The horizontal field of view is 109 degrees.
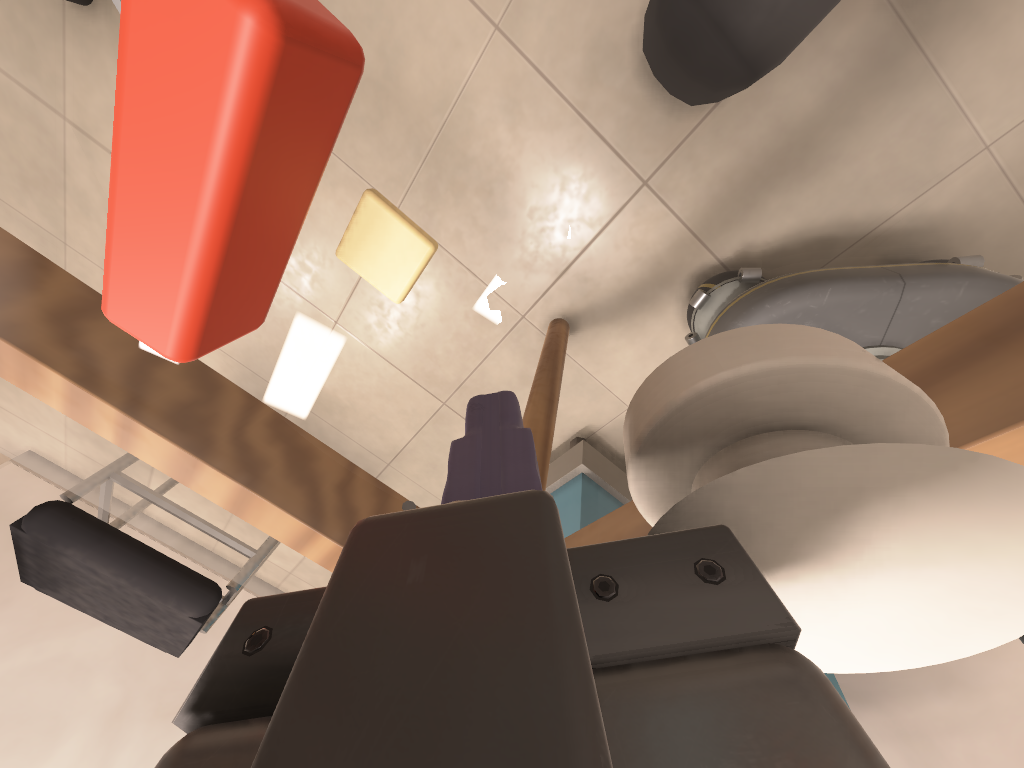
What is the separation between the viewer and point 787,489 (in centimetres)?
7.8

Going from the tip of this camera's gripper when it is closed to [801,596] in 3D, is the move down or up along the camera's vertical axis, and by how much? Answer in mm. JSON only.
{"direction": "down", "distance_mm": 39}

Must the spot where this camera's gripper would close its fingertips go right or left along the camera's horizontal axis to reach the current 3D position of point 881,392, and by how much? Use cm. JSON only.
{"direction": "right", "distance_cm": 10.5}

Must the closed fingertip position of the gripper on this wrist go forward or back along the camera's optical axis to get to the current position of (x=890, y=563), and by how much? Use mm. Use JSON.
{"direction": "back", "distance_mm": 74}

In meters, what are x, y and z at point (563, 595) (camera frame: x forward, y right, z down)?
(0.040, 0.006, 0.023)

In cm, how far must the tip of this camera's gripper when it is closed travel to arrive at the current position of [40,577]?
168.9

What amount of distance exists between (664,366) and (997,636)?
0.334 ft

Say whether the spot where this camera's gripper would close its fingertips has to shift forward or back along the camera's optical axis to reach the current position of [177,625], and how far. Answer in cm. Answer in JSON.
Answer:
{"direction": "forward", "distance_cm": 87.0}

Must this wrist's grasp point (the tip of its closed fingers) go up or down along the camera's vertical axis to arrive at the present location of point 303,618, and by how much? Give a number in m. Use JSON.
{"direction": "down", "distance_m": 0.027}

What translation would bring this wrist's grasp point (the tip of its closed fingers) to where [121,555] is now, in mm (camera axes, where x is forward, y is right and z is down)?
(777, -994, 424)

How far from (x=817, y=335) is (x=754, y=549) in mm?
67

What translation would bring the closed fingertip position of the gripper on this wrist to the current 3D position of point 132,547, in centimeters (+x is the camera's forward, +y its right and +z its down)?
(79.9, -98.8, 41.3)

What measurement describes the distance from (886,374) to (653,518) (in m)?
0.081

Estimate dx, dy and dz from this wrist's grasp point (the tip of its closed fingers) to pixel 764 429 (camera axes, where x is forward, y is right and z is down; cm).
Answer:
(-5.2, 7.9, -0.2)

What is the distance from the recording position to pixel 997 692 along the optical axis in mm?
1099

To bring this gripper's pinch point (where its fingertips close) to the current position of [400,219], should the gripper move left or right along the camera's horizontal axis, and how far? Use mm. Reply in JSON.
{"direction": "left", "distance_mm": 30}

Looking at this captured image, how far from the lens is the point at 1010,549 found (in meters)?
0.076

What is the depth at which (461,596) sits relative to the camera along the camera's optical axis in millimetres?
42

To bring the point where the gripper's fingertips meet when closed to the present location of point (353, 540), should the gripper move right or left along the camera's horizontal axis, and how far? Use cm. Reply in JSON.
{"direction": "left", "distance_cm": 1.6}

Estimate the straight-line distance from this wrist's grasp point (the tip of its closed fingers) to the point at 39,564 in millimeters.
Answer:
1586
